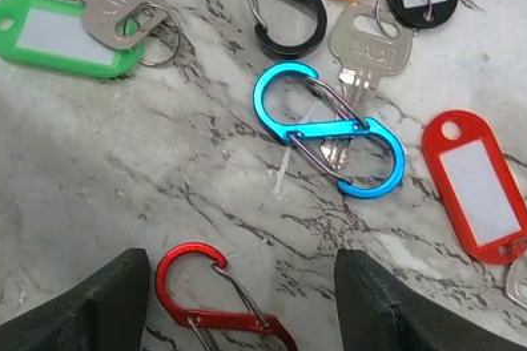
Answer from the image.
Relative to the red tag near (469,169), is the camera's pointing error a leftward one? yes
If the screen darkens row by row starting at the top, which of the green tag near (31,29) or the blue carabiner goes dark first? the green tag
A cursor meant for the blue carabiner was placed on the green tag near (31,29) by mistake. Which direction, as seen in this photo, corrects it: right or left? right
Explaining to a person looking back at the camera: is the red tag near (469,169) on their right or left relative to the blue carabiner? left
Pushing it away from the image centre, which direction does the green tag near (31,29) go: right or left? left
